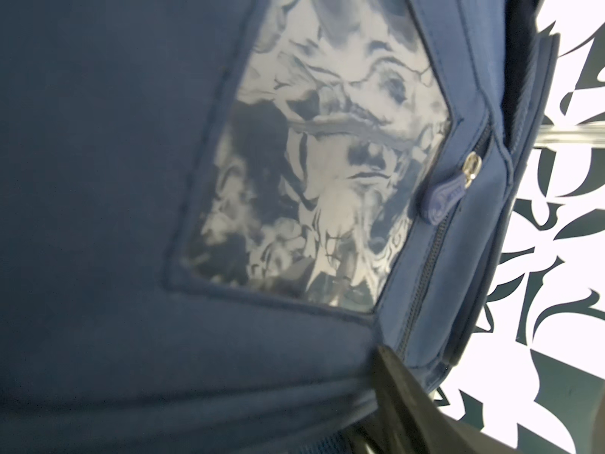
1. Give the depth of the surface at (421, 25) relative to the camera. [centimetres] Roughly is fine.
About 8 centimetres.
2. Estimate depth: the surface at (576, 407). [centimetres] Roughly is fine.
Somewhere near 54 centimetres.
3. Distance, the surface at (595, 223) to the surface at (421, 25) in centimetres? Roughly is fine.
I get 78 centimetres.
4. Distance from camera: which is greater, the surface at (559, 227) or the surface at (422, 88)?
The more distant is the surface at (559, 227).
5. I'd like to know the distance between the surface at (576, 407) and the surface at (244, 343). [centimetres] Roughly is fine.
Estimated: 83 centimetres.
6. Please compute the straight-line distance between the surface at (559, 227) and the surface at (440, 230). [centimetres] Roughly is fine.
Straight line: 70 centimetres.
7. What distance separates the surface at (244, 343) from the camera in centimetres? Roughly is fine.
Around 7 centimetres.
